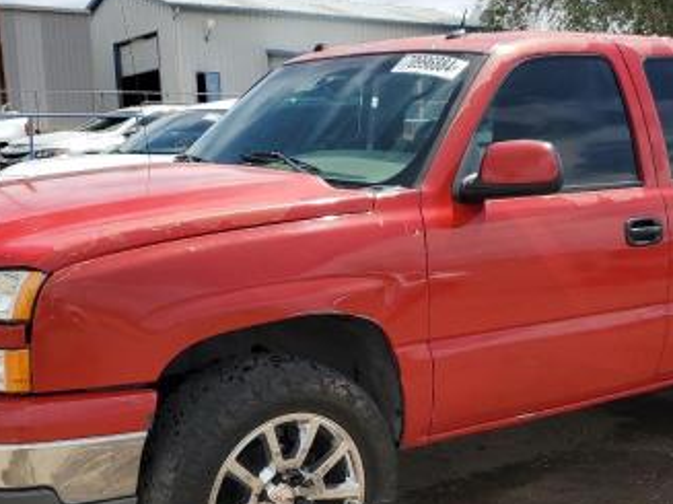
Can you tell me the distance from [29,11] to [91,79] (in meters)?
2.92

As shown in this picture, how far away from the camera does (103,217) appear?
3062 mm

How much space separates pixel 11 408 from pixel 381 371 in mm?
1224

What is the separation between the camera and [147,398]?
292 cm

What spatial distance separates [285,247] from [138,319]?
0.51m

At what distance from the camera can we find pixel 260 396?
10.1ft

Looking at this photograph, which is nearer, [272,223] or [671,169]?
[272,223]

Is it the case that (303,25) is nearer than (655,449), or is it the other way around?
(655,449)

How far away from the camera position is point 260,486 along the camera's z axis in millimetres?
3117

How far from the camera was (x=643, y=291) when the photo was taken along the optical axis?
406cm

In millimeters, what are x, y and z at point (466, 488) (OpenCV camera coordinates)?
(568, 1036, 4517)

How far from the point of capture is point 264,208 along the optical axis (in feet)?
10.5

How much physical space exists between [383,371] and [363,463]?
0.33m

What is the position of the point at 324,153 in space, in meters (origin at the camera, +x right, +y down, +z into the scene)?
(-0.04, -0.36, 3.90)

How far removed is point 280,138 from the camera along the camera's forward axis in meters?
4.13

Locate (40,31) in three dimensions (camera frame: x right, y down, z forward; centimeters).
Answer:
(-926, -685, 3400)

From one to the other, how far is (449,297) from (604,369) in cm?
88

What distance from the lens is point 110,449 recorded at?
2.86 m

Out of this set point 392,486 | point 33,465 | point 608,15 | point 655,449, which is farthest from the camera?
point 608,15

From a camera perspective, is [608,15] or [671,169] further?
[608,15]

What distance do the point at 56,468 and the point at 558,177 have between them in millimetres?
1858

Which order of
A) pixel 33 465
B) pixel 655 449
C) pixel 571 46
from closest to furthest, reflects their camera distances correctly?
pixel 33 465 → pixel 571 46 → pixel 655 449

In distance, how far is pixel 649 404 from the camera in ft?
19.1
